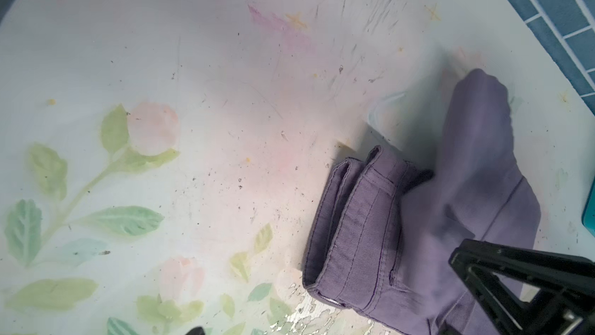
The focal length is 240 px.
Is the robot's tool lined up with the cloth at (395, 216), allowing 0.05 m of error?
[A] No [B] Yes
A

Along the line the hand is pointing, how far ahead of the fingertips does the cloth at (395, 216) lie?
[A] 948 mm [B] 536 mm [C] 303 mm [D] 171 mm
D

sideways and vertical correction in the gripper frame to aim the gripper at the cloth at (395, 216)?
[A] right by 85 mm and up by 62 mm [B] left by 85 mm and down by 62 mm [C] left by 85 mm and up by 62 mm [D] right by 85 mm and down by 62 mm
D

